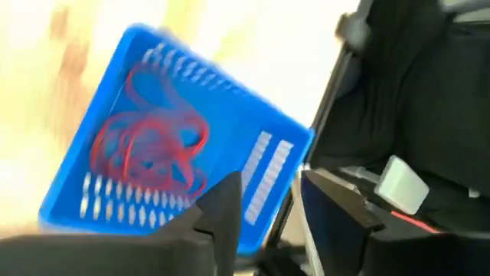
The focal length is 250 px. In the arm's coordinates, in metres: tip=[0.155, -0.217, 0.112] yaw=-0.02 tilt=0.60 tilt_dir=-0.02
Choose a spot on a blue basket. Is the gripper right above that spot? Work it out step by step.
Blue basket: at (257, 145)
Spot straight below the gripper: (178, 124)
Gap right in the image: about 0.071 m
Gap up in the image: about -0.031 m
Image right, in the arm's axes = (cos(yaw), sin(yaw)) = (cos(-0.02), sin(-0.02)) = (1.000, -0.020)
Image up, in the arm's axes = (-sin(yaw), cos(yaw)) = (0.020, 1.000)
Move = gap right * image right + gap up * image up = 0.071 * (1.000, -0.020) + (-0.031) * (0.020, 1.000) = (0.070, -0.032) m
Goal = tip + move = (0.155, -0.217) + (0.070, -0.032) = (0.225, -0.249) m
Length of the move = sqrt(0.070^2 + (-0.032)^2) = 0.077 m
Lined up (within 0.02 m)? 0.077 >= 0.02, so no
